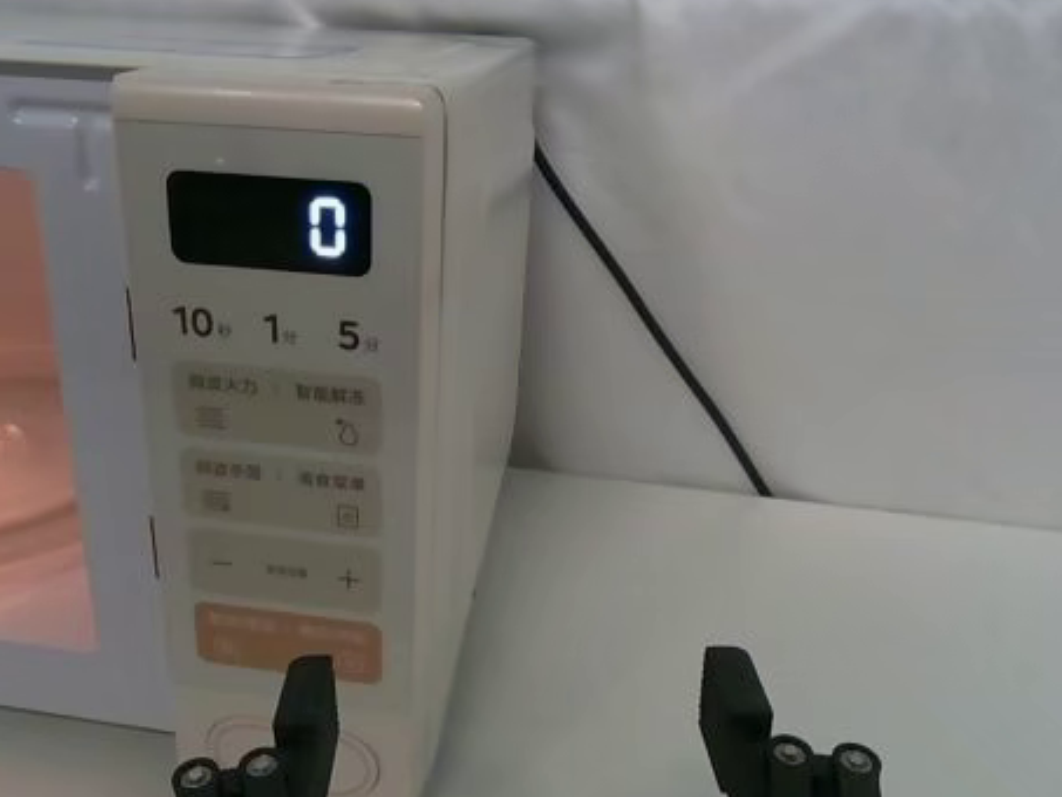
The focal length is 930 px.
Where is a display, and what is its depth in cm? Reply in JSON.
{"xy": [228, 216], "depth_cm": 23.2}
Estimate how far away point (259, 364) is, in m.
0.246
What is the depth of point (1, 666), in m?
0.343
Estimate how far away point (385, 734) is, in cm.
29.1
